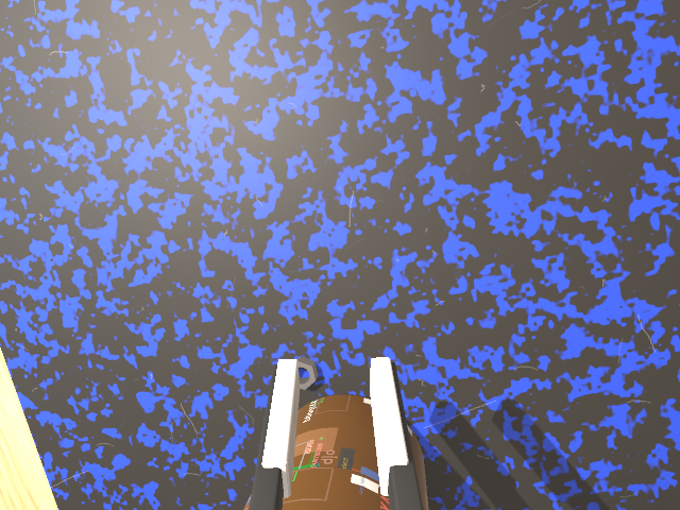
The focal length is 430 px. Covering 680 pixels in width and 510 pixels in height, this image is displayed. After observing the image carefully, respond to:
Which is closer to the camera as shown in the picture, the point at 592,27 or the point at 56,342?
the point at 592,27

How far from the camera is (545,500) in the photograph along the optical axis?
20.5 cm

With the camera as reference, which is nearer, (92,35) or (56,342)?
(92,35)

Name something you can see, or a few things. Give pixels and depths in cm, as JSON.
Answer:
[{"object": "nut", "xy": [310, 369], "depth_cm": 20.4}]

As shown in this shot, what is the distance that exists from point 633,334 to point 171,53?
24.5cm

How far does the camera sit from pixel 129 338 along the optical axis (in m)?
0.222

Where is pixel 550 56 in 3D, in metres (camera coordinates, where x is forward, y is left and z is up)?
(0.177, -0.088, 0.082)

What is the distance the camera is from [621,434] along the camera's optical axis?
0.642ft

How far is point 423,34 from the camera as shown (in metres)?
0.182

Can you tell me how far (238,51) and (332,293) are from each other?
119mm

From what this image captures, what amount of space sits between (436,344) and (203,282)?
0.386 feet

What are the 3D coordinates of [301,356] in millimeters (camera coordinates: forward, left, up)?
(210, 19, -50)

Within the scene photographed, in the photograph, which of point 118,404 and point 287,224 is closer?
point 287,224

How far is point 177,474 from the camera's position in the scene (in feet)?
0.755

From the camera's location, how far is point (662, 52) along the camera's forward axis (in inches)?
6.75

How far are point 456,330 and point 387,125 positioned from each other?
0.099 metres

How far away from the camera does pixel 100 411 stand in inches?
9.09

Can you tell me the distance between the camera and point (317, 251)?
0.663 ft
